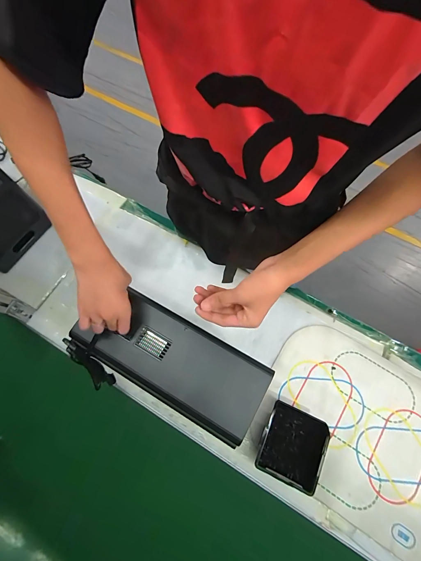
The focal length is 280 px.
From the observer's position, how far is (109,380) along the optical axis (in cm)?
62.2

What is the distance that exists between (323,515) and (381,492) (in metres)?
0.133

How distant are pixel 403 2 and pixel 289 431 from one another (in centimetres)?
64.9

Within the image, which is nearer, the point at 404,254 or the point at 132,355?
the point at 132,355

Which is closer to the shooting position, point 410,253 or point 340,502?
point 340,502

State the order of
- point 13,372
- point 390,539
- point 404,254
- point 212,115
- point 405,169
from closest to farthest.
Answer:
point 212,115 → point 405,169 → point 390,539 → point 13,372 → point 404,254

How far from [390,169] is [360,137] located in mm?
157

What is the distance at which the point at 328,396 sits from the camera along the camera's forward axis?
643mm

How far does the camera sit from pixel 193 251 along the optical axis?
30.30 inches

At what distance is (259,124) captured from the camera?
0.841 feet

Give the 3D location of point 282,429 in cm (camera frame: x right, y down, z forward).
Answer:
(15.1, 31.5, 59.9)

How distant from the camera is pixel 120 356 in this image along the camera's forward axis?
1.585 ft

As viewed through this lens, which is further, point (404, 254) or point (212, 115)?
point (404, 254)

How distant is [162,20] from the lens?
22.4 centimetres

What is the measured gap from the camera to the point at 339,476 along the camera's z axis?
0.586 metres

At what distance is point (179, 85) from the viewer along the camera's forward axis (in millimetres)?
272

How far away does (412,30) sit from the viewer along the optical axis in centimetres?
16.0

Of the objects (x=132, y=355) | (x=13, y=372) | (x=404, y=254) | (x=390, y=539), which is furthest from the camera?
(x=404, y=254)

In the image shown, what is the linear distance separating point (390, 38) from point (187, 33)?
0.146 m

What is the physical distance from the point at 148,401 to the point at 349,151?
625 millimetres

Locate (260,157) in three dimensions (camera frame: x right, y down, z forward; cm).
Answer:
(5.2, -12.9, 29.5)

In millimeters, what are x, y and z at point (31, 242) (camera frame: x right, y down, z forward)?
(-481, -103, 760)

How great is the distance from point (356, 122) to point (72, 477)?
39.34 inches
